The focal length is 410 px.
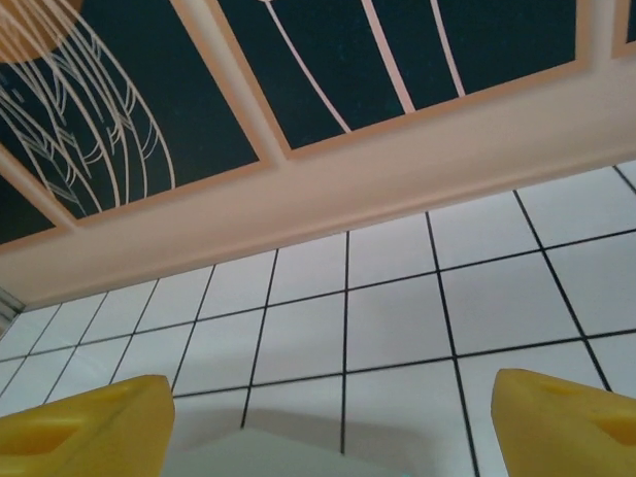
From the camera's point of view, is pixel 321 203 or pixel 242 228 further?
pixel 242 228

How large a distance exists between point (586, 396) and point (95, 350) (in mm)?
597

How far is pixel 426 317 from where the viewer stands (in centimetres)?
38.4

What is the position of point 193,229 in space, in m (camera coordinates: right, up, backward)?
(-0.179, 0.013, -0.588)

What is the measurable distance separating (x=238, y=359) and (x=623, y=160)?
46.4 cm

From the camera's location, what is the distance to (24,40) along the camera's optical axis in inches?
16.97

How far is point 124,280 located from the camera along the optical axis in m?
0.647

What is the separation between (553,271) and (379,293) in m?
0.164

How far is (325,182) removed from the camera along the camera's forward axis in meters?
0.515

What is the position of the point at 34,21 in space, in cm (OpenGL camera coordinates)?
(-28.9, 22.1, -41.7)

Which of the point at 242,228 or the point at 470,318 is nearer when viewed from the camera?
the point at 470,318

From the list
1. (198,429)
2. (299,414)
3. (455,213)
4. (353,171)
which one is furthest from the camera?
(353,171)

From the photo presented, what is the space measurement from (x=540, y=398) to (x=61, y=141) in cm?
58.7

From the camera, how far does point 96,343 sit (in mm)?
554

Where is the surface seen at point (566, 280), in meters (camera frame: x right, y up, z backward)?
(0.220, -0.037, -0.355)

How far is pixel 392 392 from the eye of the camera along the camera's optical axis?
34.4cm

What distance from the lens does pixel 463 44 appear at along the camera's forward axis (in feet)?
1.297

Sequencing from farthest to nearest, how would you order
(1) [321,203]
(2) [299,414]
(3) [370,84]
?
(1) [321,203] > (3) [370,84] > (2) [299,414]

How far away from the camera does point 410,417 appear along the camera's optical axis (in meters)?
0.322

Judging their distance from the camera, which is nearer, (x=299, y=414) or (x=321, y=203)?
(x=299, y=414)

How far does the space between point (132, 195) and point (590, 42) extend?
1.823 ft

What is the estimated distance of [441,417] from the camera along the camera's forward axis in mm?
313

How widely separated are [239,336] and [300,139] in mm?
237
